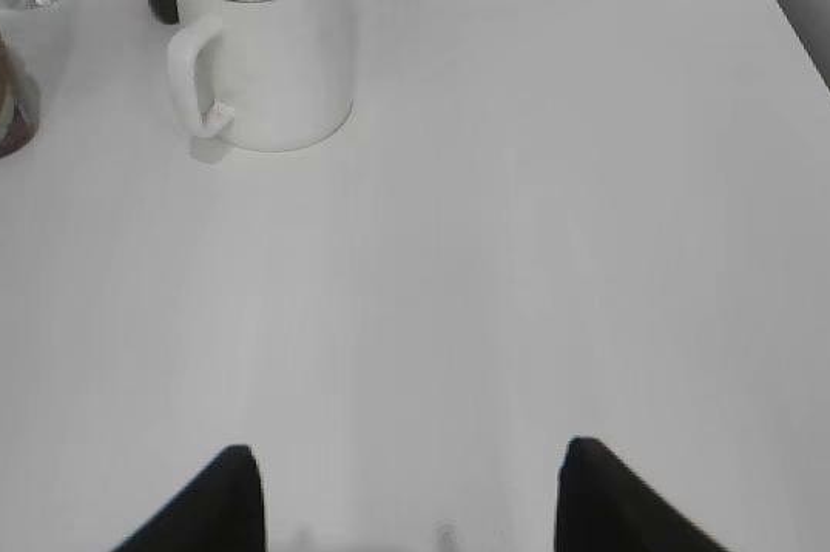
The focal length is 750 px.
<question>Determine whether the gripper is lined up with the white mug to a tolerance of 5 cm.
A. No B. Yes</question>
<answer>A</answer>
<question>Tell me the distance from the viewpoint to the white mug.
A. 36.8 cm B. 14.7 cm C. 23.3 cm D. 58.3 cm</question>
<answer>A</answer>
